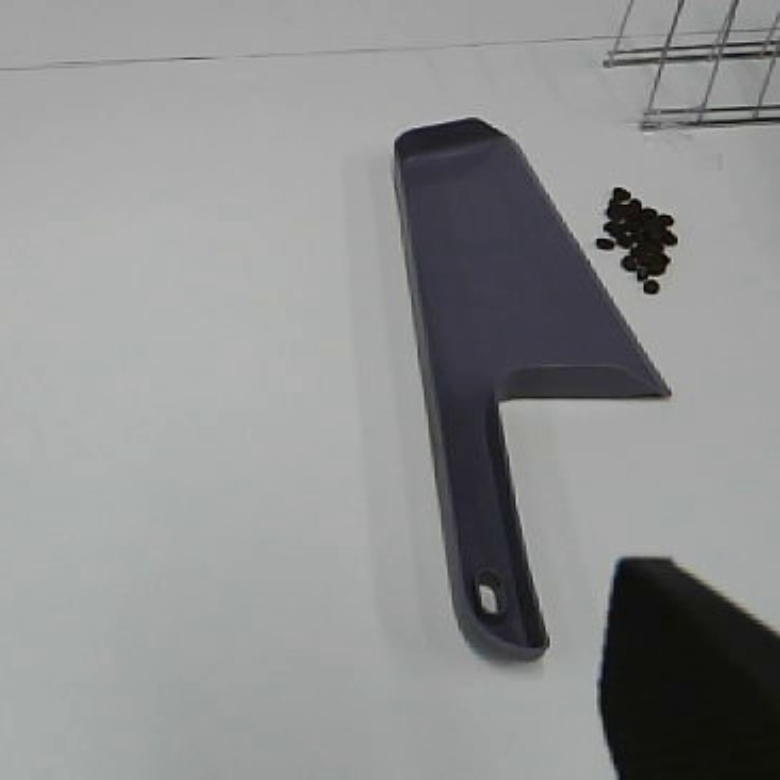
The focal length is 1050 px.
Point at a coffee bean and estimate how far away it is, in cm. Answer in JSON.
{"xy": [640, 237], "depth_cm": 47.5}
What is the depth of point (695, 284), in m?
0.459
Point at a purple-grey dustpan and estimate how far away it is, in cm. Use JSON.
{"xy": [499, 273], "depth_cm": 44.9}
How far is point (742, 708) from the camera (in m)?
0.090
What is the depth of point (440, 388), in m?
0.403
